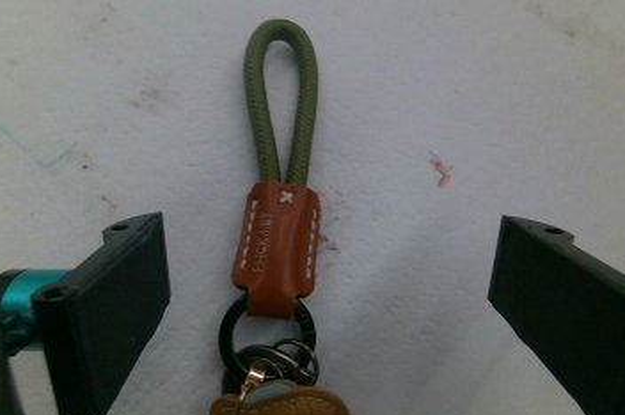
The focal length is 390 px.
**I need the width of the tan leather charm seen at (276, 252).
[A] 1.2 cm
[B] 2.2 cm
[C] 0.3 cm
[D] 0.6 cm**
B

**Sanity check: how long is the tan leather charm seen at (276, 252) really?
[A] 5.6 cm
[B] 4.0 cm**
B

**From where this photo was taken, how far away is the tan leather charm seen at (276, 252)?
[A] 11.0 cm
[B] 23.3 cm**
A

